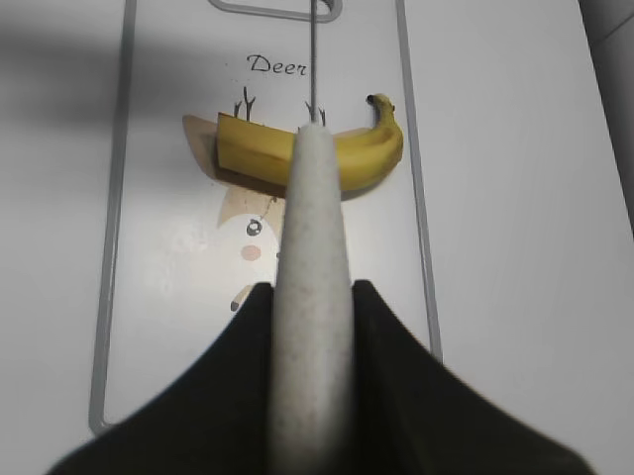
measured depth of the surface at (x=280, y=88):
38 centimeters
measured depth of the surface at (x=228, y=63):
37 centimeters
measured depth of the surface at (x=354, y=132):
38 centimeters
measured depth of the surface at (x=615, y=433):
37 centimeters
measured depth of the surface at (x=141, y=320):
31 centimeters
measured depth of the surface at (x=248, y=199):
35 centimeters
